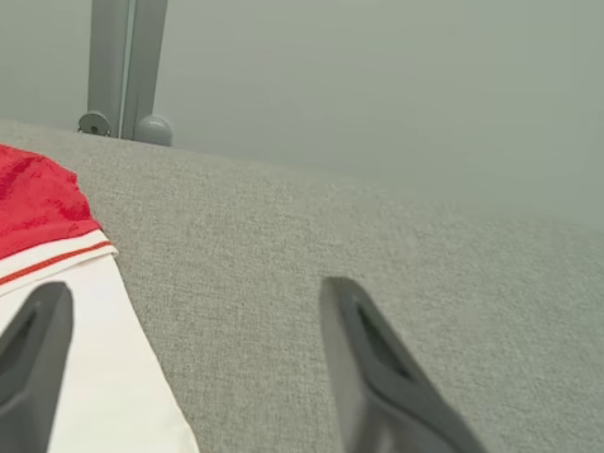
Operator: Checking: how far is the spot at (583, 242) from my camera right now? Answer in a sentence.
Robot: The camera is separated from the spot at (583, 242) by 45.3 centimetres.
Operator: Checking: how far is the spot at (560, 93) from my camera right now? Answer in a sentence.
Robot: The camera is separated from the spot at (560, 93) by 70.2 centimetres.
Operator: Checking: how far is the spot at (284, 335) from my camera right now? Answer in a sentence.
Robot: The camera is separated from the spot at (284, 335) by 27.9 centimetres.
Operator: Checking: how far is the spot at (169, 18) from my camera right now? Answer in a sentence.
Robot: The camera is separated from the spot at (169, 18) by 63.2 centimetres.
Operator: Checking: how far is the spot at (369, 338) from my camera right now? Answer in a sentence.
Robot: The camera is separated from the spot at (369, 338) by 9.6 centimetres.
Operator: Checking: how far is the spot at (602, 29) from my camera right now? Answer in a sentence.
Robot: The camera is separated from the spot at (602, 29) by 66.6 centimetres.
